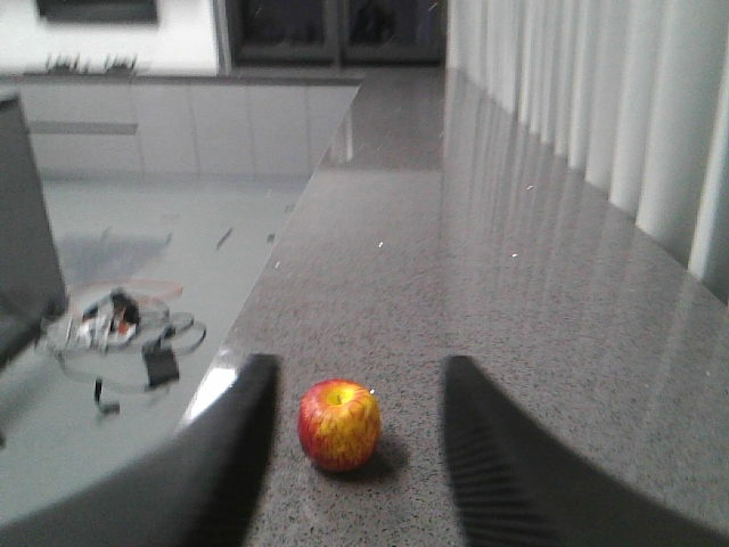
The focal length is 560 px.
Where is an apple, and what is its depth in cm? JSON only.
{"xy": [340, 426], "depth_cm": 46.0}
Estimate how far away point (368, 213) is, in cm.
111.7
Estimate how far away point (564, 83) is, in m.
1.509
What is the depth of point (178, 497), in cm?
7.3
